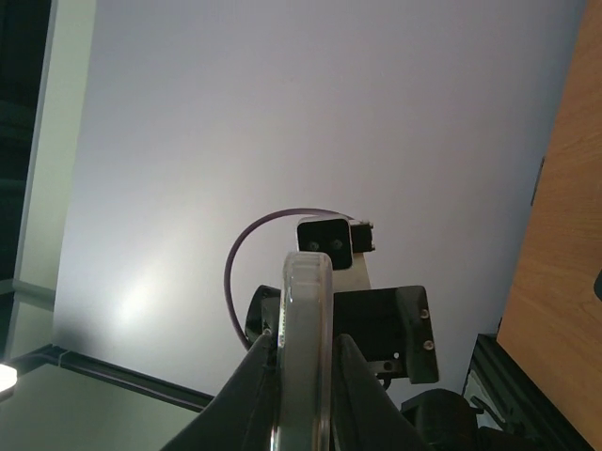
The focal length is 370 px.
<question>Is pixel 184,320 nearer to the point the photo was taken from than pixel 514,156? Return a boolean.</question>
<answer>False</answer>
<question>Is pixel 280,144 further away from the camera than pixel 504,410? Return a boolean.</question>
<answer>True</answer>
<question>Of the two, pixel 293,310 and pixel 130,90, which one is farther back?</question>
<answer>It would be pixel 130,90.</answer>
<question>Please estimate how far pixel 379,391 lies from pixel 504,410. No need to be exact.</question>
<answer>Around 22 inches.</answer>
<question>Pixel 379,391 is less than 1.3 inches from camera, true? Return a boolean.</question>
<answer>False</answer>
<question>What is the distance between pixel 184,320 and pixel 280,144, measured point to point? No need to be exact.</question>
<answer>roughly 17 inches</answer>
